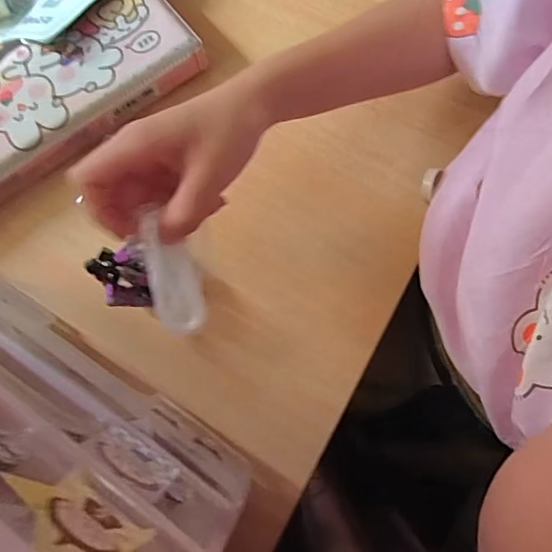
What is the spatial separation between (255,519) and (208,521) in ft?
0.273

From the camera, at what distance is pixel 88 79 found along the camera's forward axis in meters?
0.325

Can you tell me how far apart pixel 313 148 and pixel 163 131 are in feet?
0.484

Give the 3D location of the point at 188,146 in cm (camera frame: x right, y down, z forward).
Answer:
(-4.1, -6.2, 22.5)

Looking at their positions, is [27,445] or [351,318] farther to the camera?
[351,318]

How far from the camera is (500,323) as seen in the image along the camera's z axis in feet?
0.734

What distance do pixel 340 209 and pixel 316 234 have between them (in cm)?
2.5

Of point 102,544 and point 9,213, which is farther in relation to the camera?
point 9,213

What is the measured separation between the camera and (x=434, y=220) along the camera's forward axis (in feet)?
0.867

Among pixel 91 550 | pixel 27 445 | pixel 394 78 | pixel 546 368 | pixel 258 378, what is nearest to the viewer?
pixel 91 550

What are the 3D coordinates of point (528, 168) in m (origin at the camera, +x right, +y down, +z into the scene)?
(0.111, -0.047, 0.202)

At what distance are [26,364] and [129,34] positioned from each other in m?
0.227

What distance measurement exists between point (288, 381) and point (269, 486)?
58 mm

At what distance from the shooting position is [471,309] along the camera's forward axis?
0.767 feet

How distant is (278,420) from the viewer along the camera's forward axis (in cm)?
31.6

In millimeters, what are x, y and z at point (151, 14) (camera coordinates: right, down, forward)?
(-90, -190, 332)

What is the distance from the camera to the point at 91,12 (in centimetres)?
32.9

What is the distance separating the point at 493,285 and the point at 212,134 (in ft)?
0.484

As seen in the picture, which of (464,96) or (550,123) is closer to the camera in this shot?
(550,123)

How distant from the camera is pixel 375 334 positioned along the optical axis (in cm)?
32.1

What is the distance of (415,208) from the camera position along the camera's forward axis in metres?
0.331

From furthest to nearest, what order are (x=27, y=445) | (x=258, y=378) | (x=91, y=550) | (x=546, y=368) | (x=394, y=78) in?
(x=258, y=378) → (x=394, y=78) → (x=546, y=368) → (x=27, y=445) → (x=91, y=550)

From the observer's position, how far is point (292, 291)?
0.330 meters
